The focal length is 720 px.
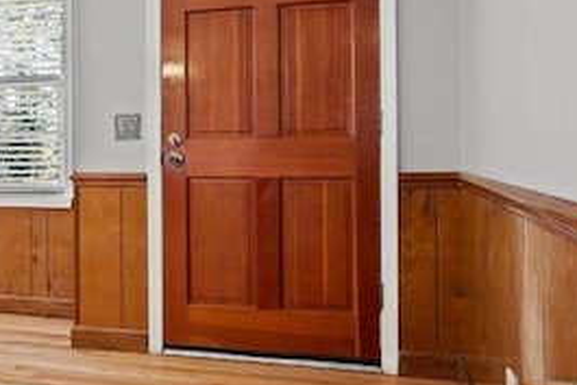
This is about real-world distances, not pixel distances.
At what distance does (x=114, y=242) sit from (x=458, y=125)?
5.08 ft

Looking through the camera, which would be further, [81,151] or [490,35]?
[81,151]

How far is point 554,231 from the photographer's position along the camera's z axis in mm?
1272

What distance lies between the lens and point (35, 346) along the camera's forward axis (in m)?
3.27

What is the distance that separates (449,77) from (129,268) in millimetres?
1585

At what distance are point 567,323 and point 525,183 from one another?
482 millimetres

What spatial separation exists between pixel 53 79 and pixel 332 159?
5.76 ft

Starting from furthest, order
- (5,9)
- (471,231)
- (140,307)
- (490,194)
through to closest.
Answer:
(5,9) → (140,307) → (471,231) → (490,194)

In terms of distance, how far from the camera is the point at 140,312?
10.6ft

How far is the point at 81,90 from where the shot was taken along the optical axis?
3189 millimetres

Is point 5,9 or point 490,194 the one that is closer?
point 490,194

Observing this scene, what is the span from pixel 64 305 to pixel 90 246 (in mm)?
859

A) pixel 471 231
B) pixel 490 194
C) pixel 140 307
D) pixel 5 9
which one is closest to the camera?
pixel 490 194

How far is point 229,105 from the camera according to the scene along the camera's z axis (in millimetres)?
3095

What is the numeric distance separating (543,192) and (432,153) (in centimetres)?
159

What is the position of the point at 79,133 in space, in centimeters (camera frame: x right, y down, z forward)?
(-97, -27, 322)

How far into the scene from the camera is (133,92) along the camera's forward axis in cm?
316

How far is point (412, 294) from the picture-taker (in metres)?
3.05

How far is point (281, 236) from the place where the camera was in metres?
3.11

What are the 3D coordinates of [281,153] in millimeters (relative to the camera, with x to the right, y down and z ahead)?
(-39, -168, 3068)

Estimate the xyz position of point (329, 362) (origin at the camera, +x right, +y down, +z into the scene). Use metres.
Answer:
(0.15, 0.69, 3.10)

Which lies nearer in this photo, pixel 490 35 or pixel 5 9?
pixel 490 35

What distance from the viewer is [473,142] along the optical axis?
2.62 meters
